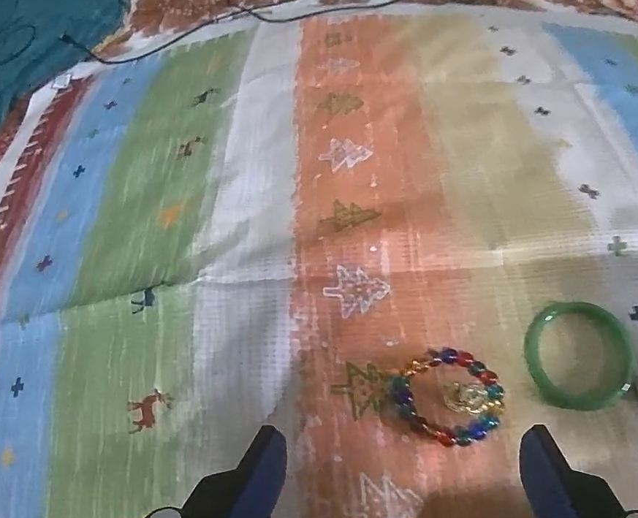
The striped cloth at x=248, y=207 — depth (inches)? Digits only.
13.5
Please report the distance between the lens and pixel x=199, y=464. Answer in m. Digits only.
0.230
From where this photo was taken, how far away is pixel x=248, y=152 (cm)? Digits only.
38.1
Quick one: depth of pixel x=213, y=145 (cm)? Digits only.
39.5
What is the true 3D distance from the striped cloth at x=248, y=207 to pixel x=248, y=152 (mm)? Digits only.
67
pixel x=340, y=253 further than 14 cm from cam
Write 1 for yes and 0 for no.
1
